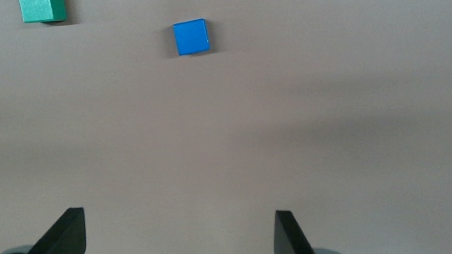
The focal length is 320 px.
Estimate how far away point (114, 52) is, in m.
0.565
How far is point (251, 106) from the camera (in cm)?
59.0
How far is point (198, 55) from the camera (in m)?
0.567
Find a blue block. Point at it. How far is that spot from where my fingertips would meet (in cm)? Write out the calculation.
Where the fingertips would meet: pixel (183, 217), depth ≈ 16.4 cm
Blue block: pixel (190, 32), depth ≈ 48.9 cm
Ahead = object depth - fingertip depth = 48.9 - 16.4 = 32.5 cm
Right of the fingertips ≈ -1.1 cm
Down from the fingertips ≈ -16.2 cm
Total distance = √(ahead² + right² + down²) = √(32.5² + (-1.1)² + (-16.2)²) = 36.3 cm
